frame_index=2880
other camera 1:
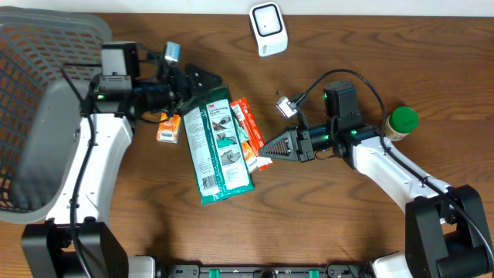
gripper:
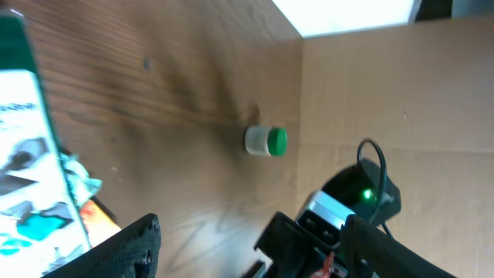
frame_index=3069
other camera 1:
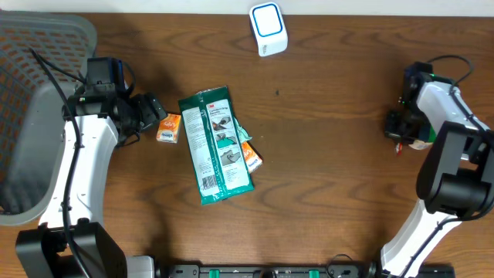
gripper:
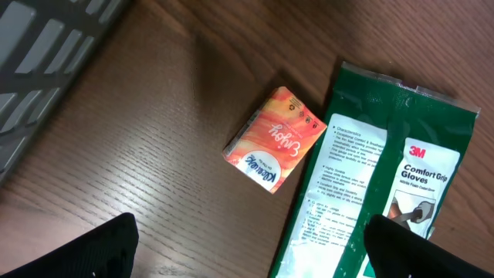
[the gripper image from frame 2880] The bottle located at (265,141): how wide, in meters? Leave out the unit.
0.068

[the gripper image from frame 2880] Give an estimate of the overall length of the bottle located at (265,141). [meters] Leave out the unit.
0.101

